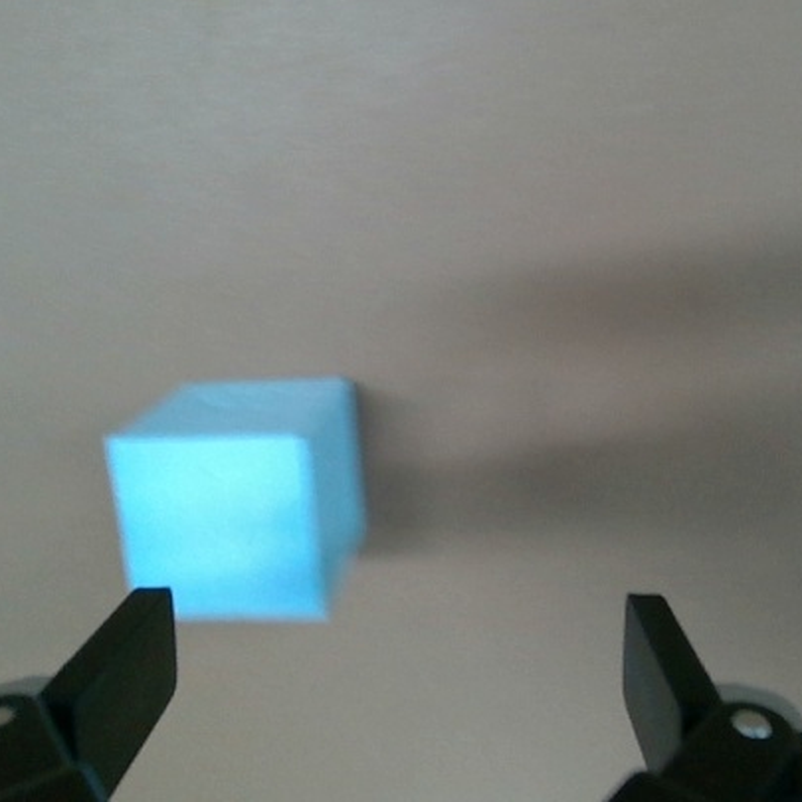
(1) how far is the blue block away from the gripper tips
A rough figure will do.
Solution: 7 centimeters
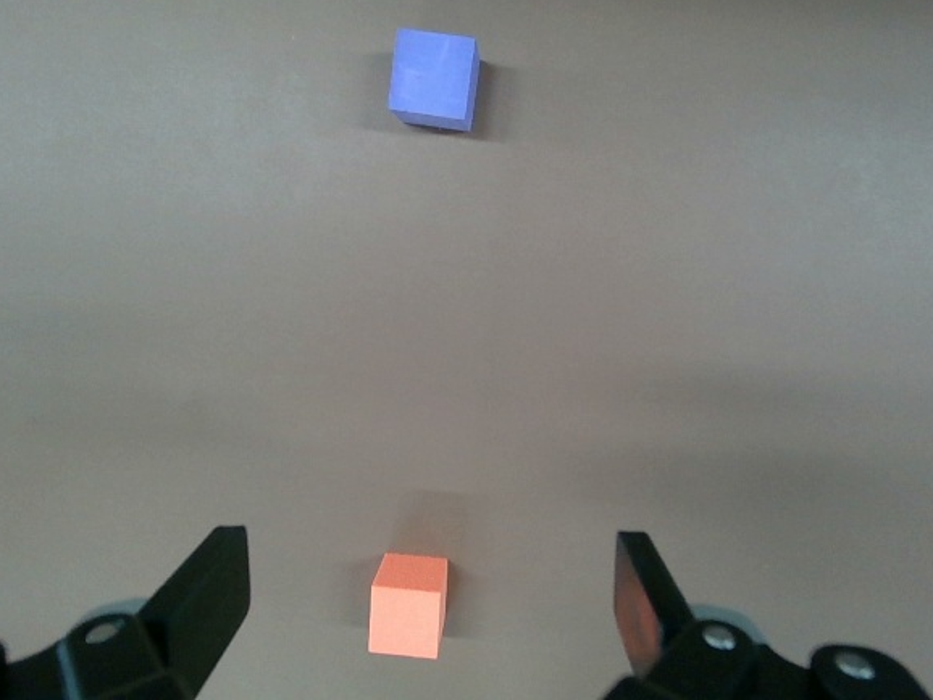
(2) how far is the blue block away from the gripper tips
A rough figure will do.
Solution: 39 centimeters
